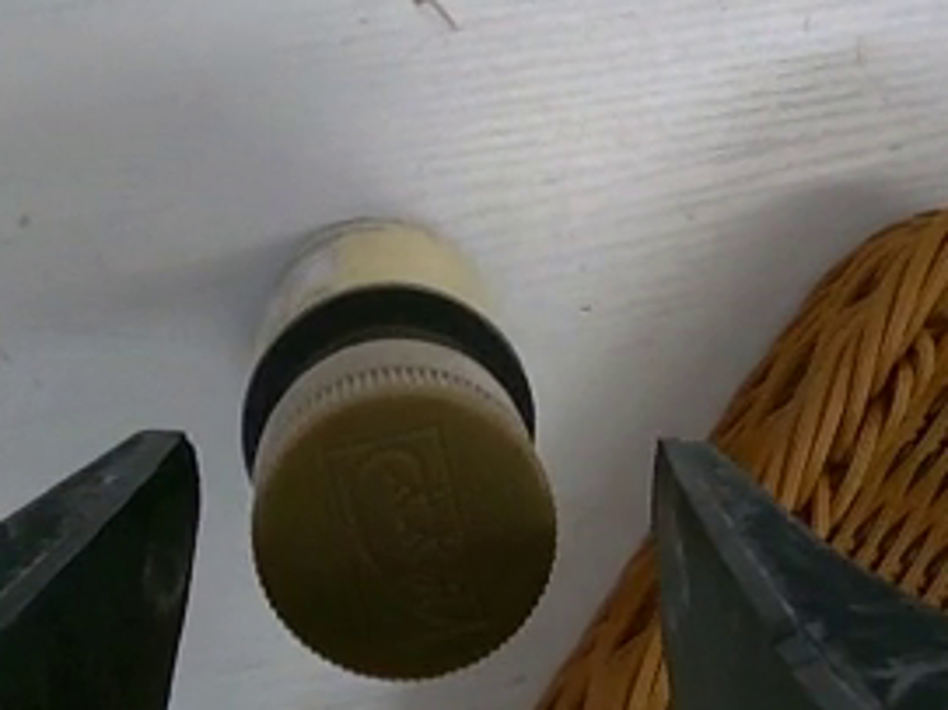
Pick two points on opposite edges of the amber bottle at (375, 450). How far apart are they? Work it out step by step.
True span ~ 2.7 cm
Edges: (245, 467), (533, 431)
Apparent span = sqrt((533 - 245)**2 + (467 - 431)**2) = 290 px
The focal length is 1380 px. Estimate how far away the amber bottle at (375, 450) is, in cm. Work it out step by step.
Depth = focal length * true span / apparent span = 1380 * 2.7 / 290 = 12.8 cm
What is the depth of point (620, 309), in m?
0.278
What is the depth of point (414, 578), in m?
0.125
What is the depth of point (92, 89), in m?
0.266
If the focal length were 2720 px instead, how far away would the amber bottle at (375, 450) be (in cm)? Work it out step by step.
Depth = focal length * true span / apparent span = 2720 * 2.7 / 290 = 25.3 cm
